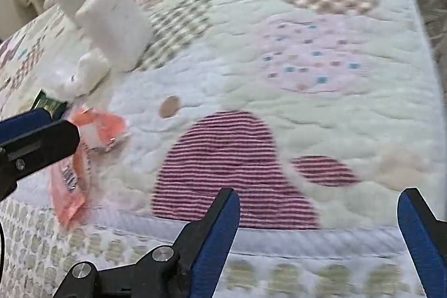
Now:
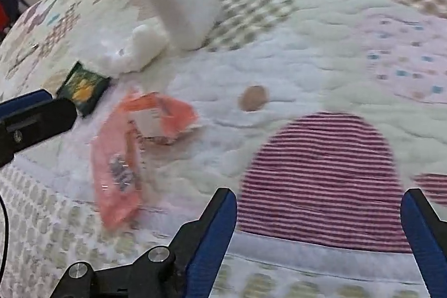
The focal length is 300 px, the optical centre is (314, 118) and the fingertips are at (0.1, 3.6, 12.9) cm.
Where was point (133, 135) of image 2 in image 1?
[82, 148]
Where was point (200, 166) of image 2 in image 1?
[128, 167]
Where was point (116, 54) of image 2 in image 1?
[68, 81]
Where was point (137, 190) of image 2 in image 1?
[82, 190]
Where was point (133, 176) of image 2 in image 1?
[79, 179]
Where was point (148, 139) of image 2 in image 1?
[93, 150]
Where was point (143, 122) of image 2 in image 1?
[87, 135]
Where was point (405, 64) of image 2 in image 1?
[295, 61]
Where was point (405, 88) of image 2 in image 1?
[291, 82]
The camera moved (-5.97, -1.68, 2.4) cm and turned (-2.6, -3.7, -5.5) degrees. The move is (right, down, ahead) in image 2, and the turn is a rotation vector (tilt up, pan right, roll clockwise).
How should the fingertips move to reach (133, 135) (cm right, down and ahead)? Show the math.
Same point in image 1: (82, 148)
Lens distortion: too large to triangulate
Estimated depth ≈ 19.3 cm
Right of the camera ≈ -13.4 cm
Down from the camera ≈ 1.3 cm
Offset = (right, down, depth) − fingertips = (-13.4, 1.3, 19.3) − (0.1, 3.6, 12.9) = (-13.5, -2.3, 6.4) cm
Between the fingers? no
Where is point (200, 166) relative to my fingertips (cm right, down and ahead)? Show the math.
Same point in image 1: (128, 167)
Lens distortion: too large to triangulate
Estimated depth ≈ 19.2 cm
Right of the camera ≈ -7.7 cm
Down from the camera ≈ 3.3 cm
Offset = (right, down, depth) − fingertips = (-7.7, 3.3, 19.2) − (0.1, 3.6, 12.9) = (-7.8, -0.3, 6.3) cm
Between the fingers? no
